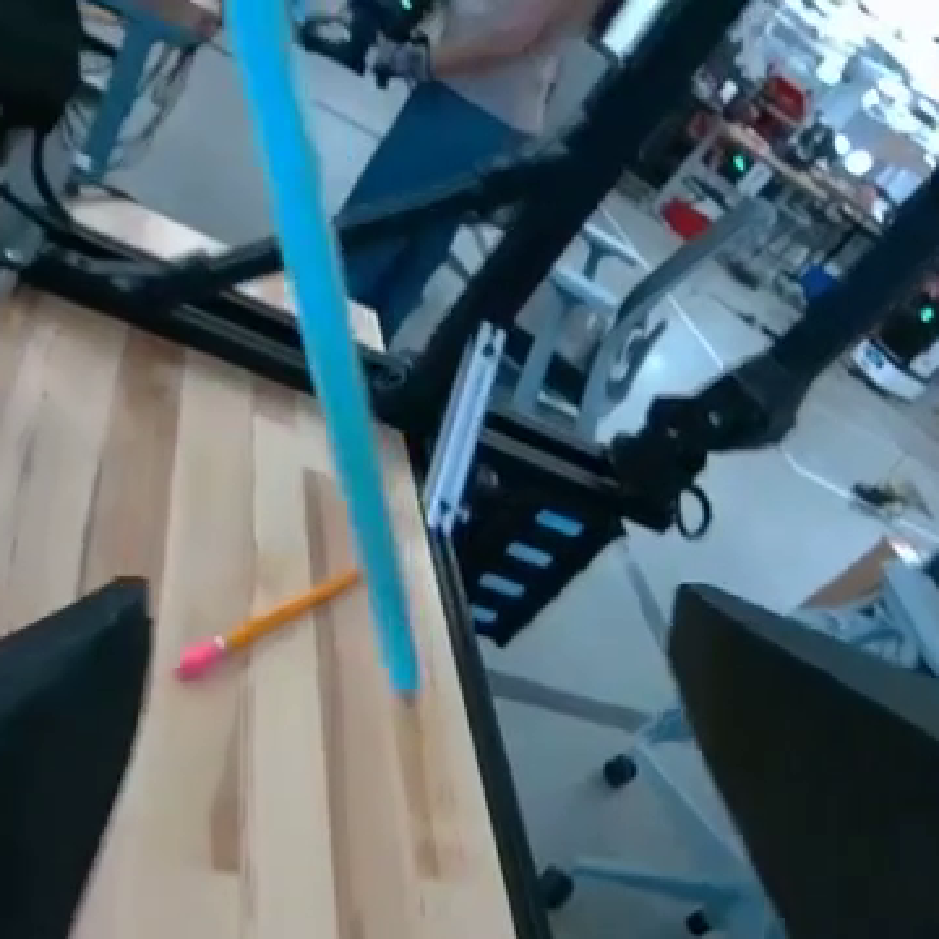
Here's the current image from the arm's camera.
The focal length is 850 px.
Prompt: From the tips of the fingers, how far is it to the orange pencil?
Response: 32.4 centimetres

